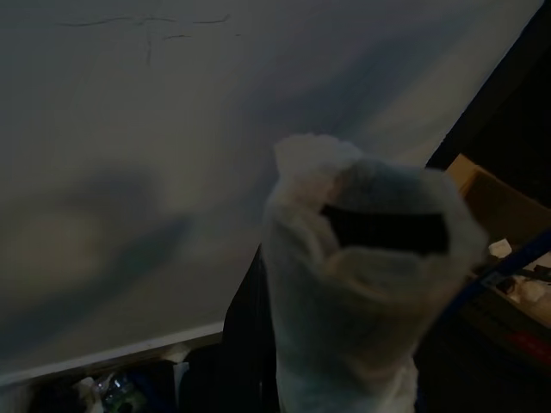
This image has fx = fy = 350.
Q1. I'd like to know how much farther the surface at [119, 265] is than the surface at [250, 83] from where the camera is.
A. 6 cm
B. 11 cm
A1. B

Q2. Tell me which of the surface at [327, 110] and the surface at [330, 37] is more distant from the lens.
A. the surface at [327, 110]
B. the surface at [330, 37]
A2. A

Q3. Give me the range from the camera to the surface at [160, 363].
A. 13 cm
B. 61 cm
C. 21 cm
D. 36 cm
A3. B

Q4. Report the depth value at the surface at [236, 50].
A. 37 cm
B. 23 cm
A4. B

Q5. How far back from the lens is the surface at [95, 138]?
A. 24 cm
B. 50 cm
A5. A

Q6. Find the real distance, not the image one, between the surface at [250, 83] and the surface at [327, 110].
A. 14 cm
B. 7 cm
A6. B

